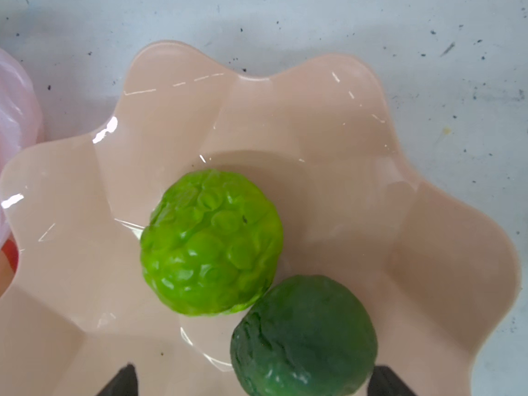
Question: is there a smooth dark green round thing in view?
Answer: yes, there's a dark green round object near the bottom of the photo.

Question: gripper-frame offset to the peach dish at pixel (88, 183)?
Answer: left 10 centimeters, up 2 centimeters, forward 11 centimeters

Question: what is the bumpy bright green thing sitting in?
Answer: it's sitting in a peach-coloured dish with a wavy rim.

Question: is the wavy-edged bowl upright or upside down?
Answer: upright

